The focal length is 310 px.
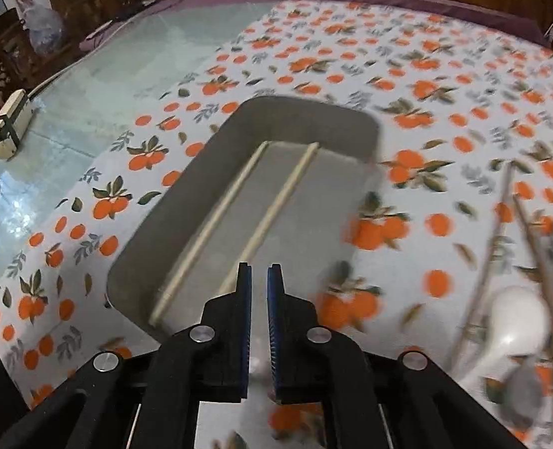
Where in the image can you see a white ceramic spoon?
(517,324)

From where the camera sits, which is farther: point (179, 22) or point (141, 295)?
point (179, 22)

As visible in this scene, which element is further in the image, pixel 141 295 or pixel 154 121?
pixel 154 121

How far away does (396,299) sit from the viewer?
19.3 centimetres

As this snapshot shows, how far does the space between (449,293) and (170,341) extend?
0.614ft

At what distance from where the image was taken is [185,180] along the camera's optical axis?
0.22m

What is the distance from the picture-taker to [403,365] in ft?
0.22

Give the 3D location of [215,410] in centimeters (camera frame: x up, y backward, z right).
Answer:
(-12.1, -16.9, -3.7)

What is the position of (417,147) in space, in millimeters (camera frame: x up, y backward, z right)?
(70, -264, 134)

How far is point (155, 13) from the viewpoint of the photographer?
3.796 ft

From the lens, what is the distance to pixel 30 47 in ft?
2.77

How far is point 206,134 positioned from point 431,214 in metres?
0.24

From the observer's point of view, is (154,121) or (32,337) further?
(154,121)

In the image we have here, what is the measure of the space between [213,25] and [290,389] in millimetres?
676

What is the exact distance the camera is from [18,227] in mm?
303

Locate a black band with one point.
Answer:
[10,124]

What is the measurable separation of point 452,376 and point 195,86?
43.0cm

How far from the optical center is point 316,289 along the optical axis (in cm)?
20.6

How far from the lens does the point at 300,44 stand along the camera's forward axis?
41.6 cm

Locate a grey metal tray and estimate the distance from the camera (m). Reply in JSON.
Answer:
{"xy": [160, 256], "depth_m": 0.216}
